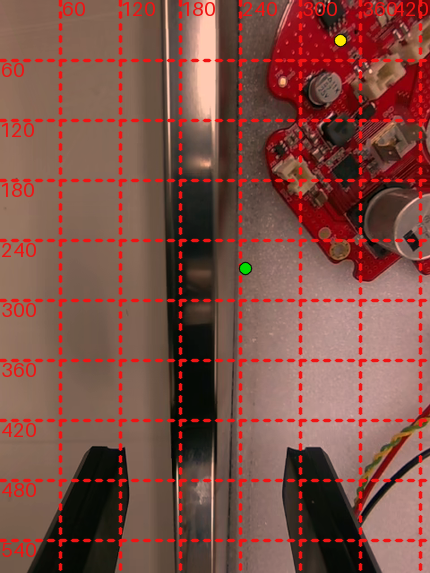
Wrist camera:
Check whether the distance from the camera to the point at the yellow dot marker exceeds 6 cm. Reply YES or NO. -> YES.
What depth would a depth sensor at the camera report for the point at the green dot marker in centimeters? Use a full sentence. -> Relative to the camera, the point at the green dot marker sits at a depth of 10.3 cm.
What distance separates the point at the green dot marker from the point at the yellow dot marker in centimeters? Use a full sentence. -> A straight line from the point at the green dot marker to the point at the yellow dot marker would be 5.9 cm long.
